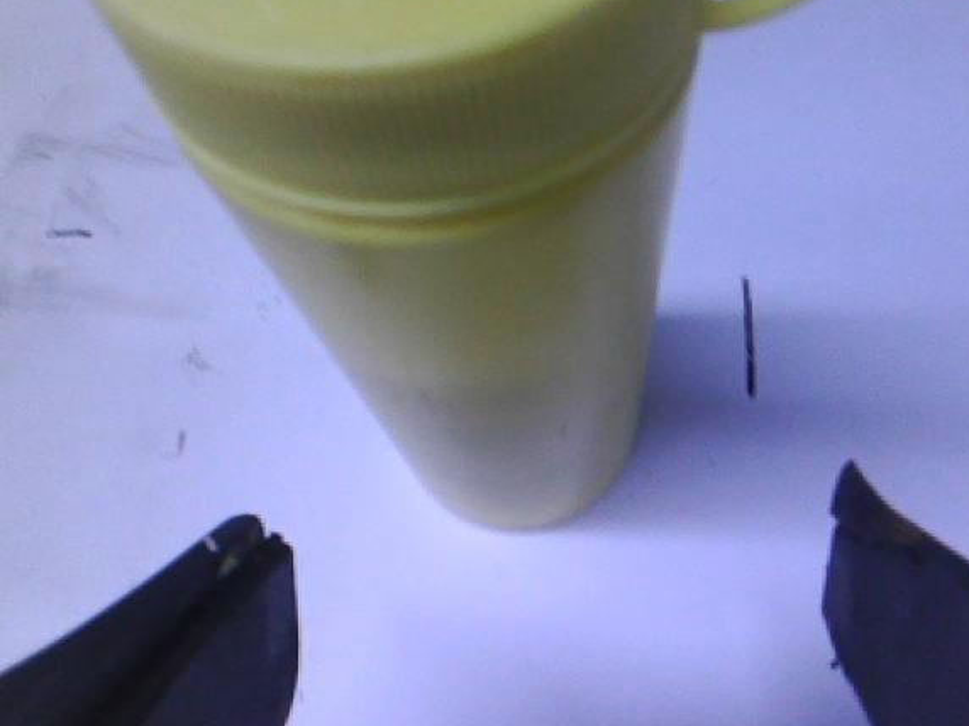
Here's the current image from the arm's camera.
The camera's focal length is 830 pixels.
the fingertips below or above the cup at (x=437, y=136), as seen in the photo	Below.
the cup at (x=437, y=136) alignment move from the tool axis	Left: 1.2 centimeters; up: 6.1 centimeters.
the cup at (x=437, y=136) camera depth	7.6 centimeters.
